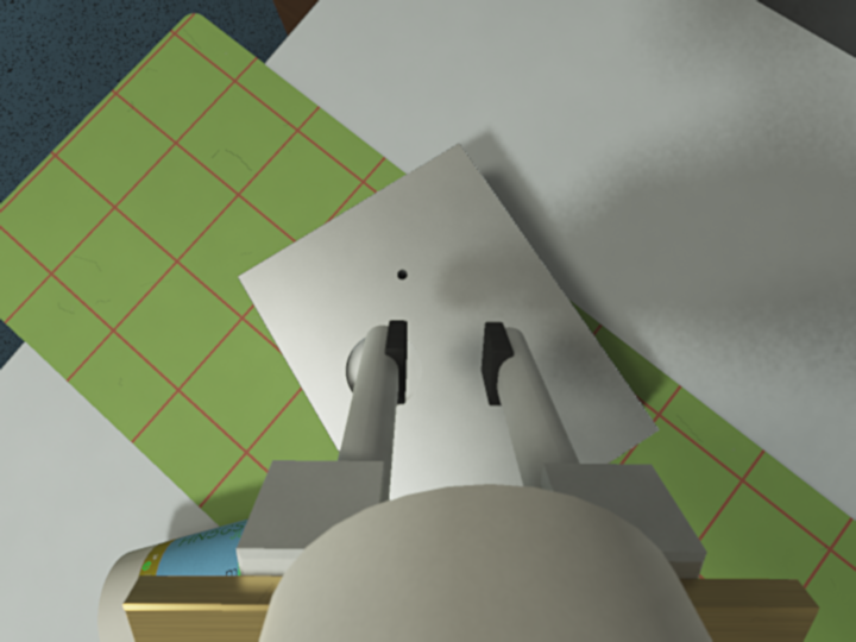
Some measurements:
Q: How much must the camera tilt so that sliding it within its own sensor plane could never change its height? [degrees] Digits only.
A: 9
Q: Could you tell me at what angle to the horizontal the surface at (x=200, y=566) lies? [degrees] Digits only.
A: 35
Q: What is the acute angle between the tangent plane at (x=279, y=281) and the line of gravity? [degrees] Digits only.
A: 90
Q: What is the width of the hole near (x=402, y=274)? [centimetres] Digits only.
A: 0.5
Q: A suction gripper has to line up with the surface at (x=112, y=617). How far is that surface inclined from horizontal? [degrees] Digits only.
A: 11
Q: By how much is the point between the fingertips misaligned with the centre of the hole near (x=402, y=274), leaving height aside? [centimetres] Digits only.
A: 4.3
